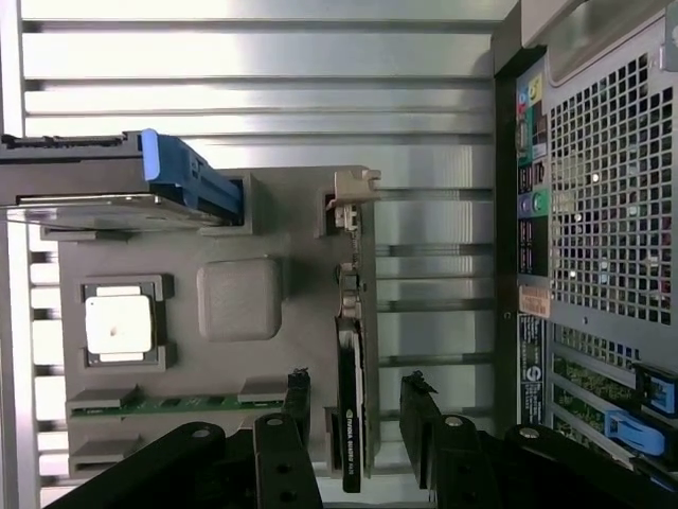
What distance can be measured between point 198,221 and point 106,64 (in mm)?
163

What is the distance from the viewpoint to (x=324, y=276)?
0.292m

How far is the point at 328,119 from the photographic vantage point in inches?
11.57

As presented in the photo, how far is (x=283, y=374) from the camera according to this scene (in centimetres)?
29.3

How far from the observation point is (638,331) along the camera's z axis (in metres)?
0.176

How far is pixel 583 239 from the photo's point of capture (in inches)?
8.36

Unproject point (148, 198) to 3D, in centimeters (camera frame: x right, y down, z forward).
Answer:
(-6.5, -2.1, 14.3)

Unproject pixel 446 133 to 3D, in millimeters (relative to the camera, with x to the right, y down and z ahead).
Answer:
(77, -90, 296)

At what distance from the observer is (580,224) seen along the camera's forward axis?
21.6 centimetres

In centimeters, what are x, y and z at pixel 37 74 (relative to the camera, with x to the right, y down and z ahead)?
(-21.0, -12.9, 28.8)

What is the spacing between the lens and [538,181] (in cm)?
25.5

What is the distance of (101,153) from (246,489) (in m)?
0.114

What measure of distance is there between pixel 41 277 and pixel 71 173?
19.9 cm

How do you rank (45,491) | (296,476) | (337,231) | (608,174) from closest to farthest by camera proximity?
1. (296,476)
2. (608,174)
3. (337,231)
4. (45,491)

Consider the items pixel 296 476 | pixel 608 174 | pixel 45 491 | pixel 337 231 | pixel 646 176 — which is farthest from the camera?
pixel 45 491

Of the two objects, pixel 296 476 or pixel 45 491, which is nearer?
pixel 296 476

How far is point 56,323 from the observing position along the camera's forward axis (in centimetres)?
29.1

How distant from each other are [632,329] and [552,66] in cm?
15.4

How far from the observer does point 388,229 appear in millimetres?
297

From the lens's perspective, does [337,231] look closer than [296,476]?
No

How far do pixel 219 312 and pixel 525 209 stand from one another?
212 millimetres

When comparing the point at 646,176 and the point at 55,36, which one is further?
the point at 55,36

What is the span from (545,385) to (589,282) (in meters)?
0.109
